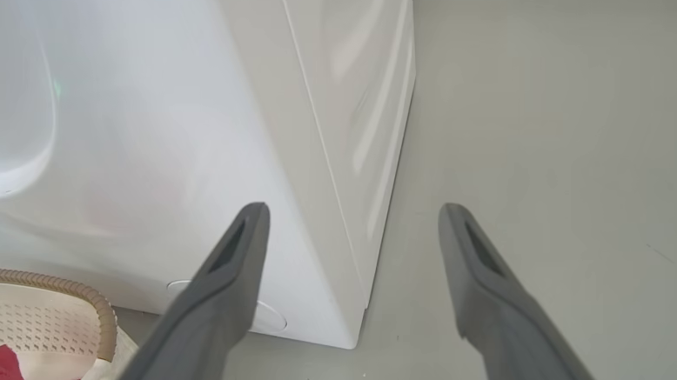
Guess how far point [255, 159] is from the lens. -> Roughly 19.1 centimetres from the viewpoint.
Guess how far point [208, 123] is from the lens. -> Roughly 17.8 centimetres from the viewpoint.
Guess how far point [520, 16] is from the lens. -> Roughly 67.8 centimetres from the viewpoint.
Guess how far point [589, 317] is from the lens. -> Roughly 38.5 centimetres from the viewpoint.
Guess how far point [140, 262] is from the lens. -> Roughly 33.1 centimetres from the viewpoint.
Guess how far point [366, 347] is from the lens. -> Roughly 40.4 centimetres from the viewpoint.
